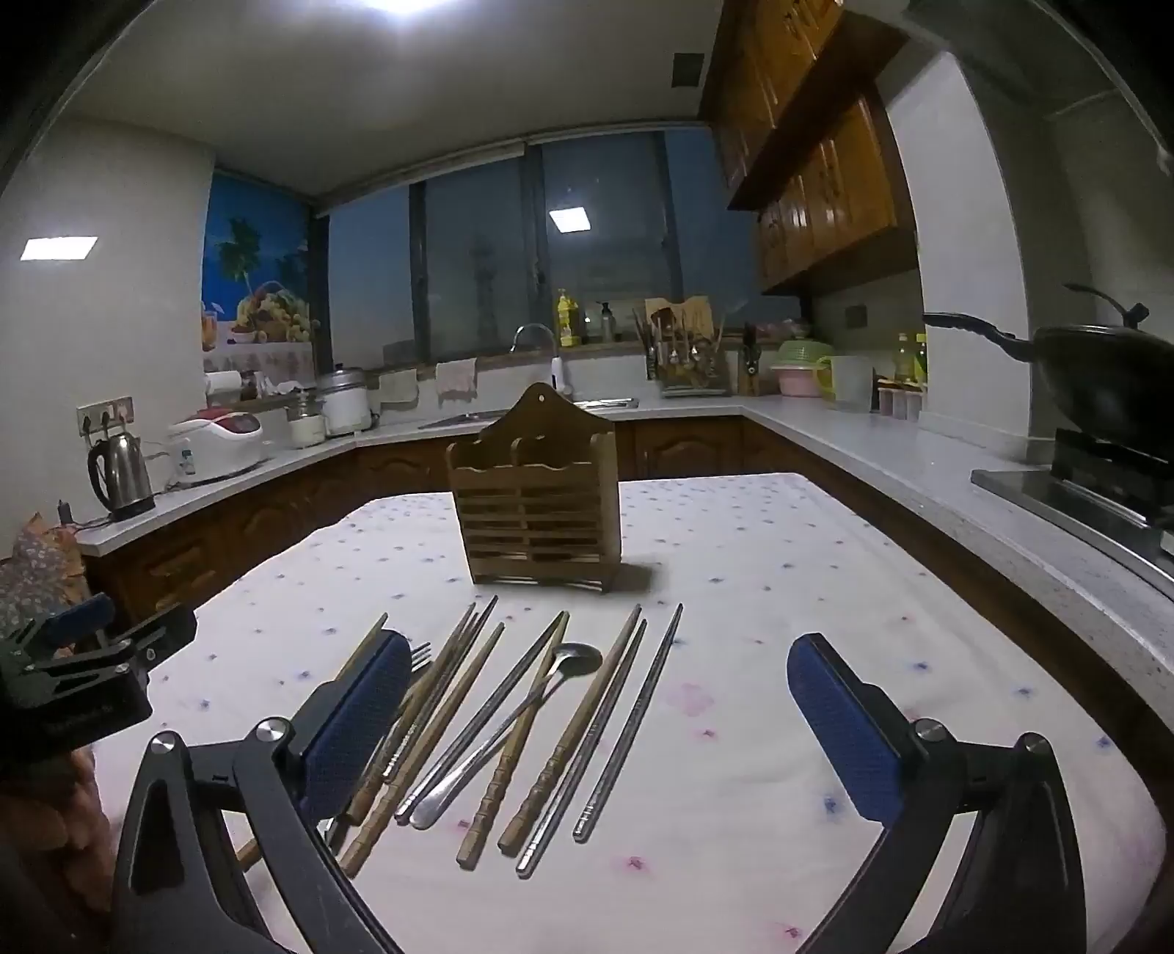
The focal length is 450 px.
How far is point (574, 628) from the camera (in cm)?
34.5
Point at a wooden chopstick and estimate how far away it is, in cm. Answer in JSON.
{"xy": [483, 823], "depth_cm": 17.0}
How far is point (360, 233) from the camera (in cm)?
200.3
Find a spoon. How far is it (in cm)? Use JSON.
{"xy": [572, 660], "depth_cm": 30.4}
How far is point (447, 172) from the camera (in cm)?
184.1
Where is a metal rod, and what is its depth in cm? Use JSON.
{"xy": [585, 826], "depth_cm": 17.0}
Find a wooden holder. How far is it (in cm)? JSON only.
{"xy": [536, 485], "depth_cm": 39.1}
